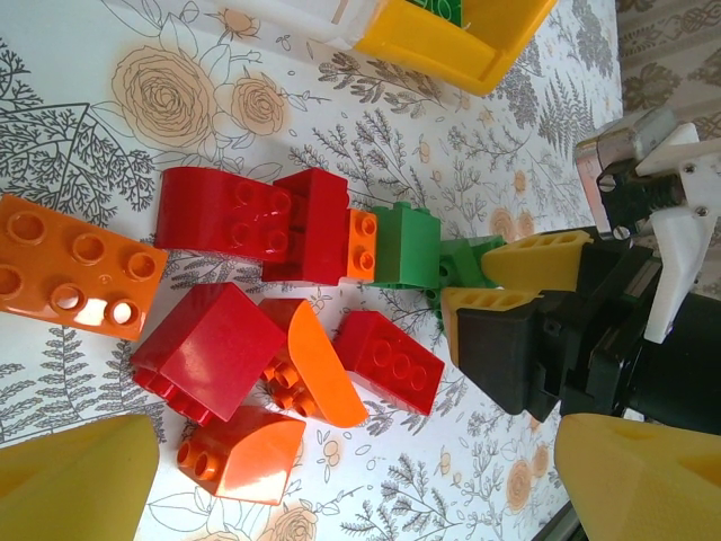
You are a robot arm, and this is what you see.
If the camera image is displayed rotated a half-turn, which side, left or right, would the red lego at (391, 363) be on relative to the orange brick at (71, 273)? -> left
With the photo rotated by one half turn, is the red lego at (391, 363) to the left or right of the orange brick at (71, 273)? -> left
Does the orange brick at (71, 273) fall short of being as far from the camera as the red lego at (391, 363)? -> yes
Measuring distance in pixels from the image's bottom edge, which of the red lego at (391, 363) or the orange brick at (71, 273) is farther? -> the orange brick
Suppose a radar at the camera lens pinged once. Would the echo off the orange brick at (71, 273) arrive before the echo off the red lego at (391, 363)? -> yes
